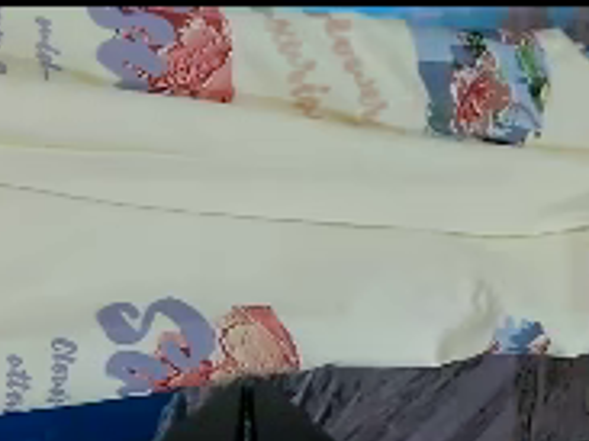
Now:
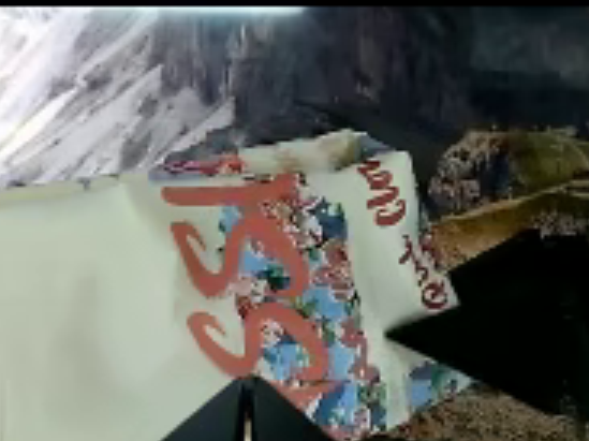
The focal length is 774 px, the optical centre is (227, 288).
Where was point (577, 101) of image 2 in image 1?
out of view
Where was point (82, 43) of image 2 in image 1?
out of view
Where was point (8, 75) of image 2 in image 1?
out of view
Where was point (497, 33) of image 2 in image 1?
out of view
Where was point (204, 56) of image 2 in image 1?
out of view
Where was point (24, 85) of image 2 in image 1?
out of view
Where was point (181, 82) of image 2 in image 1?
out of view
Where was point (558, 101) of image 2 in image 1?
out of view
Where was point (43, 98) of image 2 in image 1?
out of view
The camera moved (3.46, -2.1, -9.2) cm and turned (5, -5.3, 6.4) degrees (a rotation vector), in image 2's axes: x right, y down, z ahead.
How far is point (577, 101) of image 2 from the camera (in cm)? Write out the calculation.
Match in image 1: out of view, so can't triangulate
Depth by eye ≈ 47.4 cm
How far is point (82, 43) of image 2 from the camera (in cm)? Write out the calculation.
Match in image 1: out of view, so can't triangulate
Depth by eye ≈ 36.0 cm
